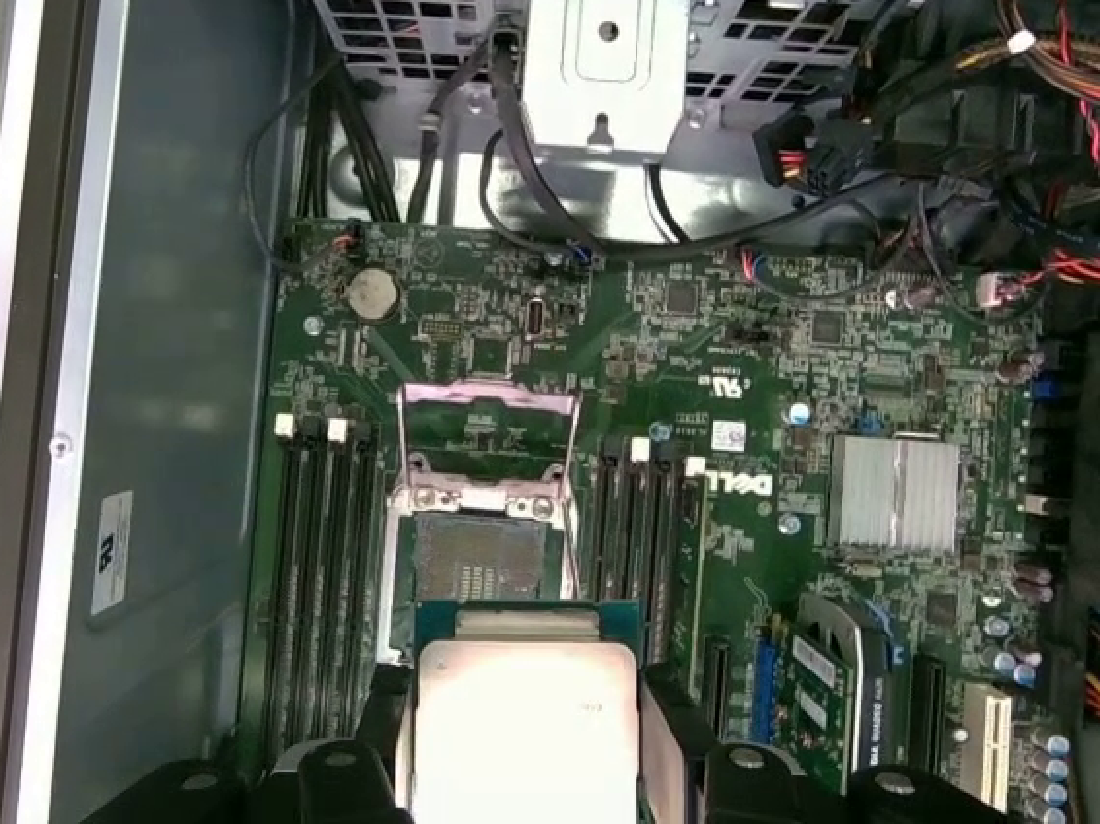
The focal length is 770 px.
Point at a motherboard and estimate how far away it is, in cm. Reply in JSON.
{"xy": [508, 424], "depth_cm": 30.7}
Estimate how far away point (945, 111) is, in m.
0.231
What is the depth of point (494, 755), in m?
0.144
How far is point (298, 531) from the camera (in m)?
0.305
